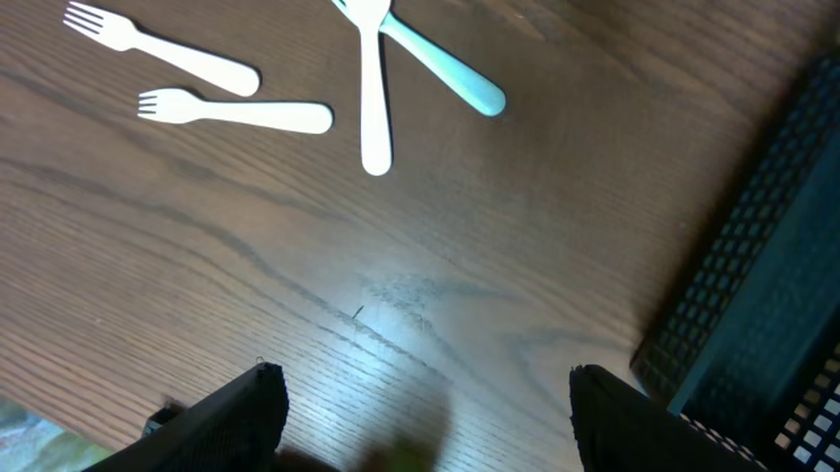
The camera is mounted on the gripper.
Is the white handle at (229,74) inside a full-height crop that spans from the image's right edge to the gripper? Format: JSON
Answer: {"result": "no"}
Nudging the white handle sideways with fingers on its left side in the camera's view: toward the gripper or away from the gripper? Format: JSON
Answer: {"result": "toward the gripper"}
